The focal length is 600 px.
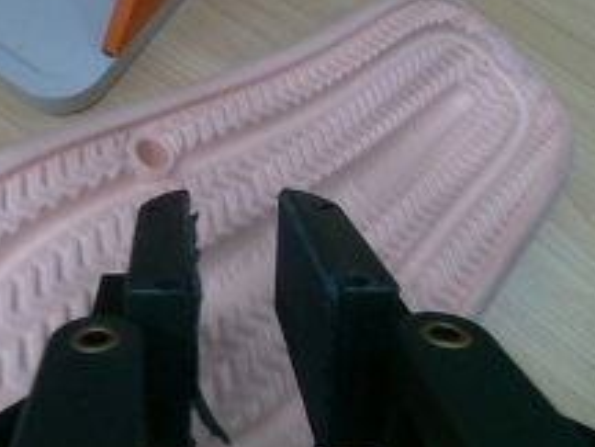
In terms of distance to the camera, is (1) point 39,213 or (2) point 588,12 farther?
(2) point 588,12

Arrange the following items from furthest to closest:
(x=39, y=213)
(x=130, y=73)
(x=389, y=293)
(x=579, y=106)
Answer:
(x=579, y=106), (x=130, y=73), (x=39, y=213), (x=389, y=293)

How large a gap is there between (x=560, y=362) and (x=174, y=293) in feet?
0.67

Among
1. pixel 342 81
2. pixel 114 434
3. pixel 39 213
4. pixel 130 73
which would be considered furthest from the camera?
pixel 130 73

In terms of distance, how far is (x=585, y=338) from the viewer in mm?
244

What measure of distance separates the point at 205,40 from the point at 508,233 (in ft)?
0.45

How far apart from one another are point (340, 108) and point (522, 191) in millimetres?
67

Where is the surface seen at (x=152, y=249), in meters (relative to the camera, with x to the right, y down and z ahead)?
(-0.020, 0.004, 0.082)

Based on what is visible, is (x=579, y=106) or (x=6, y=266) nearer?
(x=6, y=266)

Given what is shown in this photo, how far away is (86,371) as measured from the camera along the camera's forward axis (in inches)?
2.46

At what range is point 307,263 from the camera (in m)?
0.09

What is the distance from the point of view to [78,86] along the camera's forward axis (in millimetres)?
216

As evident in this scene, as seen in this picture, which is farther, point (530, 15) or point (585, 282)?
point (530, 15)

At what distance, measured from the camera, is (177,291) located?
0.07 meters

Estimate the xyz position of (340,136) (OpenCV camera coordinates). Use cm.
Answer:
(1.1, -2.5, 17.5)

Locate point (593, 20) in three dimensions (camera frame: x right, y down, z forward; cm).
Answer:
(12.7, -8.9, 28.5)

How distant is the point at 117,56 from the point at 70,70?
0.02 m

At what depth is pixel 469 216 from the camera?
0.19m

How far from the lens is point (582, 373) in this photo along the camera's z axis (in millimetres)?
240

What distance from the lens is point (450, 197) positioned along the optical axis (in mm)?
192

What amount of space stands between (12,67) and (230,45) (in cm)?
8.9

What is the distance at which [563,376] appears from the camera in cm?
23.8

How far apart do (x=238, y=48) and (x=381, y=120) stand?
3.56 inches
